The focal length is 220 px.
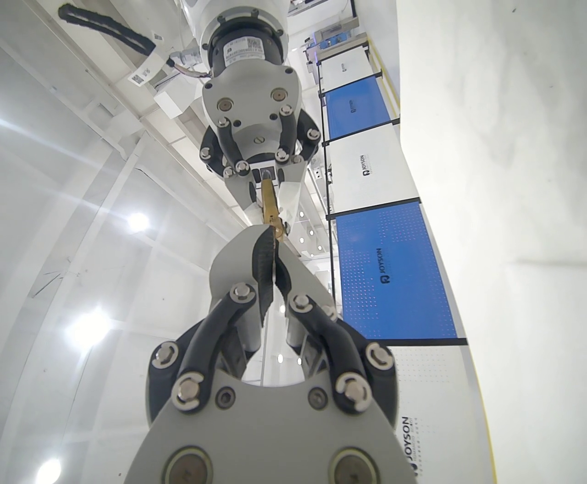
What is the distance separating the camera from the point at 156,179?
4275 mm

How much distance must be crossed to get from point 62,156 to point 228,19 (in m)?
4.297

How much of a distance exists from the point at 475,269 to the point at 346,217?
252.3cm

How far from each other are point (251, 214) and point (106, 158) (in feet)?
15.156

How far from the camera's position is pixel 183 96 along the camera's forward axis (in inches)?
150.57

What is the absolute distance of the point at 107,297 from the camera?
340.9 cm

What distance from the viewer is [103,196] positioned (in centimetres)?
347.5

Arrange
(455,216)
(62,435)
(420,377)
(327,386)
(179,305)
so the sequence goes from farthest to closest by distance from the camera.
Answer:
(179,305), (62,435), (420,377), (455,216), (327,386)

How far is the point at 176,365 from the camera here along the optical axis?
6.9 cm

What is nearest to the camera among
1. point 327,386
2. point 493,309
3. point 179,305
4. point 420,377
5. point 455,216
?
point 327,386

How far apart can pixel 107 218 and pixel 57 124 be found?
1502mm

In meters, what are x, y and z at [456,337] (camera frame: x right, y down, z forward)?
(1.478, 0.766, 1.724)

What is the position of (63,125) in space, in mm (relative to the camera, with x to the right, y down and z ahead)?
(-3134, -1744, 2957)

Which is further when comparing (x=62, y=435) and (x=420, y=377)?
(x=62, y=435)

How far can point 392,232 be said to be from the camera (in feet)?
7.821

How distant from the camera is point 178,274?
4.582 meters

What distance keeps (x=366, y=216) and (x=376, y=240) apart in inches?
14.33

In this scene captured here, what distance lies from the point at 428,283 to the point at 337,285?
0.858 metres

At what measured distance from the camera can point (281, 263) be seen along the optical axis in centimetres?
11.0

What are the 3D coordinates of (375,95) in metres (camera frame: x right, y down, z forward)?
(1.654, -2.527, 3.587)

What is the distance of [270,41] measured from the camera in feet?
0.533

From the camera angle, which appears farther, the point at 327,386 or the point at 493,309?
the point at 493,309

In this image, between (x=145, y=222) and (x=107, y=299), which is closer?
(x=107, y=299)
